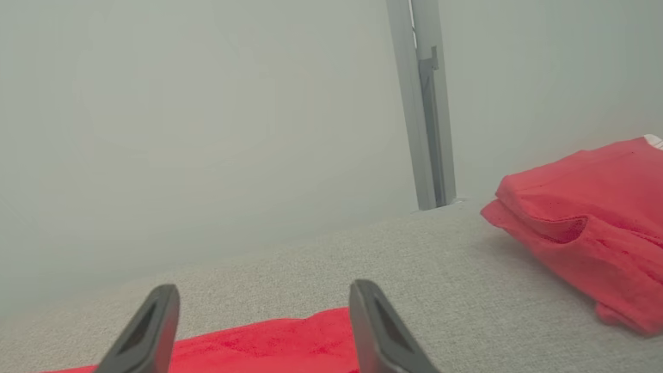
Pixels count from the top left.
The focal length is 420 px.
From where the picture was taken, point x=217, y=287 is about 424 mm away.
Point x=494, y=34 appears at a camera distance of 730 mm.
Point x=503, y=137 has a depth from the camera of 773 mm.
The image puts point x=659, y=61 at a depth of 752 mm.
In this image, the depth of point x=616, y=127 is roughly 780 mm.
The segment joining point x=494, y=34 and point x=659, y=61 has a length of 257 mm.
The straight-line distance between point x=616, y=127 and point x=503, y=137 is 177 mm.
